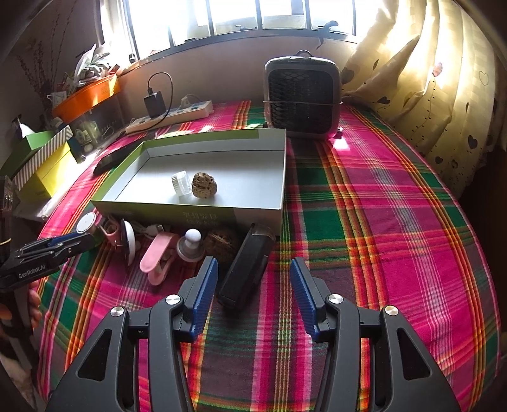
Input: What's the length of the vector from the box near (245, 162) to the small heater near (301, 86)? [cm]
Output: 13.7cm
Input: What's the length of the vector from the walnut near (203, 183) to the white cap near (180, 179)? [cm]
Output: 3.2cm
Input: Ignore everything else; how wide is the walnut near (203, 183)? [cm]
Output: 2.7cm
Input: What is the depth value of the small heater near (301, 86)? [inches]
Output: 8.9in
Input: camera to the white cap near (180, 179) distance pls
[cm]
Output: 20.7cm
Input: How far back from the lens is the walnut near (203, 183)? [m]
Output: 0.197m
